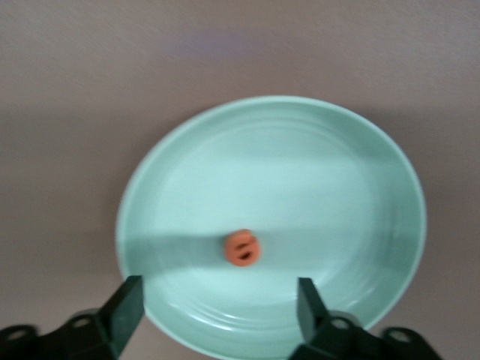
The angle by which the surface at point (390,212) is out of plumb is 54°.
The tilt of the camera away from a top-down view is 19°.
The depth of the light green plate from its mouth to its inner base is 2.2 cm.
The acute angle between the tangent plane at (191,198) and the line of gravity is 86°.
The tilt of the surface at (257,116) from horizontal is 43°.
